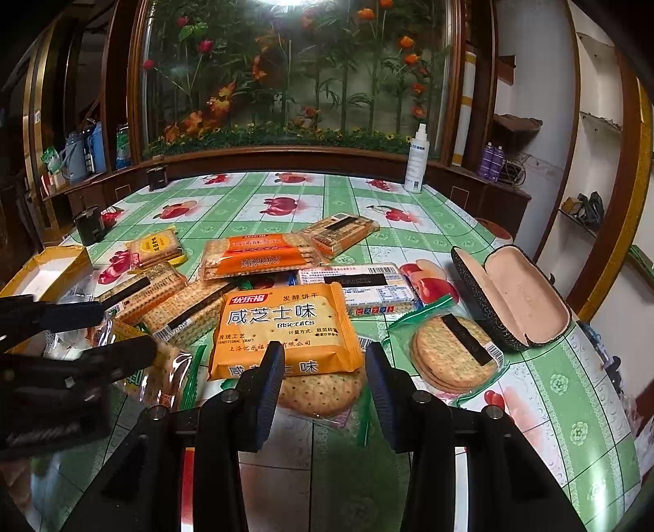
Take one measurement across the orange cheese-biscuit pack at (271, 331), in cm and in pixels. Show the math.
Actual size ≈ 9.4 cm
Edge pixels: (213, 336), (353, 326)
Apparent size = √((353 − 213)² + (336 − 326)²) = 140 px
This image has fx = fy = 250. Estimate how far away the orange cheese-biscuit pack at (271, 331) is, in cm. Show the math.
Distance from the camera = focal length × actual size / apparent size = 250 × 9.4 / 140 = 16.8 cm
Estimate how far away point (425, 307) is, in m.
0.22
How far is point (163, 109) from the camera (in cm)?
96.0
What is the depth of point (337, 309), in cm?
17.9
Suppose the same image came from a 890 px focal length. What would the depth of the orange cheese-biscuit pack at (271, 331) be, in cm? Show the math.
Distance from the camera = focal length × actual size / apparent size = 890 × 9.4 / 140 = 59.8 cm
